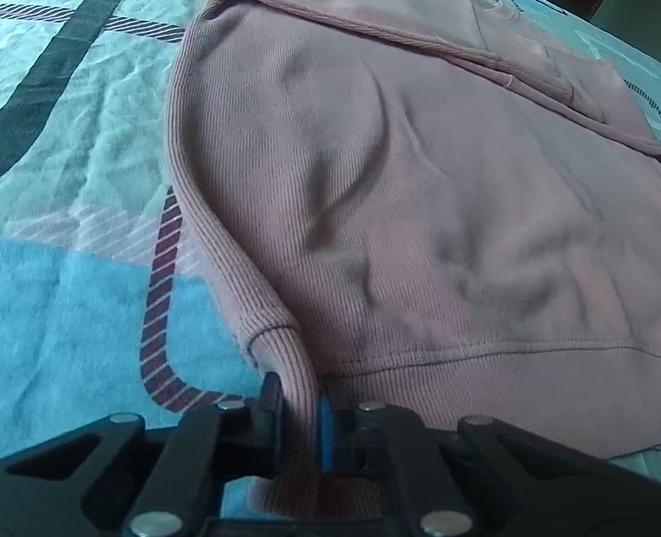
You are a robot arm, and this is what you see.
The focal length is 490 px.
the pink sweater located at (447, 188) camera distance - 26.0 centimeters
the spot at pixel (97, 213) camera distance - 17.9 centimeters
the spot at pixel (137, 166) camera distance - 20.0 centimeters
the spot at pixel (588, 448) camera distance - 18.4 centimeters
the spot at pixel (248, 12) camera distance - 31.6 centimeters
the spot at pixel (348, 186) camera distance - 23.1 centimeters
